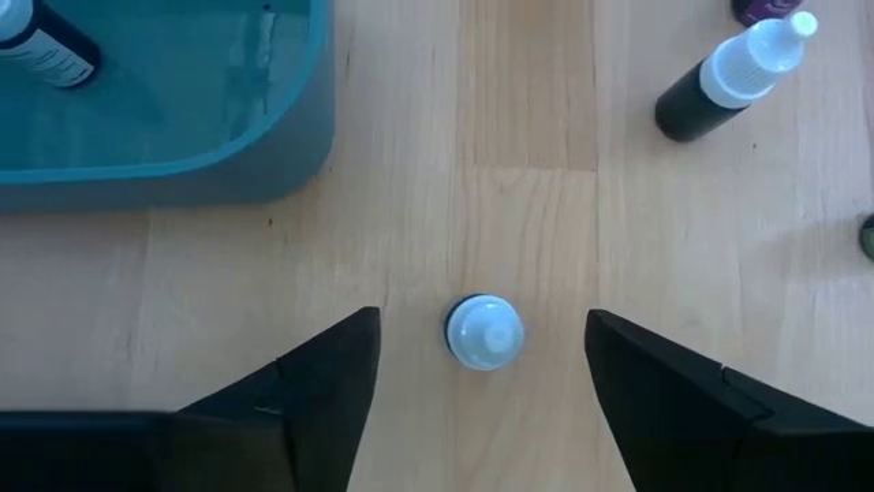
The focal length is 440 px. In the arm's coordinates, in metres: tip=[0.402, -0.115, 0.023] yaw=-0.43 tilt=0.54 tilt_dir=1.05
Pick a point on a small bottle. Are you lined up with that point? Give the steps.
Small bottle: pixel (732, 79)
Where the gripper would land: (481, 327)
Gap right in the image ≈ 0.066 m
Gap up in the image ≈ 0.063 m
Image right, in the arm's axes = (cos(yaw), sin(yaw)) = (cos(-0.43), sin(-0.43)) = (0.909, -0.417)
Image up, in the arm's axes = (-sin(yaw), cos(yaw)) = (0.417, 0.909)
Move = gap right · image right + gap up · image up = 0.066 · (0.909, -0.417) + 0.063 · (0.417, 0.909) = (0.086, 0.030) m
New position = tip + move = (0.402, -0.115) + (0.086, 0.030) = (0.488, -0.085) m
Length of the move = √(0.086² + 0.030²) = 0.091 m
Lined up (within 0.02 m)? 0.091 ≥ 0.02, so no
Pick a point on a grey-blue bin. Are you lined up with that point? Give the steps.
Grey-blue bin: pixel (195, 127)
Where the gripper would land: (481, 327)
Gap right in the image ≈ -0.087 m
Gap up in the image ≈ 0.062 m
Image right, in the arm's axes = (cos(yaw), sin(yaw)) = (cos(-0.43), sin(-0.43)) = (0.909, -0.417)
Image up, in the arm's axes = (-sin(yaw), cos(yaw)) = (0.417, 0.909)
Move = gap right · image right + gap up · image up = -0.087 · (0.909, -0.417) + 0.062 · (0.417, 0.909) = (-0.053, 0.093) m
New position = tip + move = (0.402, -0.115) + (-0.053, 0.093) = (0.349, -0.022) m
Length of the move = √((-0.053)² + 0.093²) = 0.107 m
Lined up (within 0.02 m)? 0.107 ≥ 0.02, so no
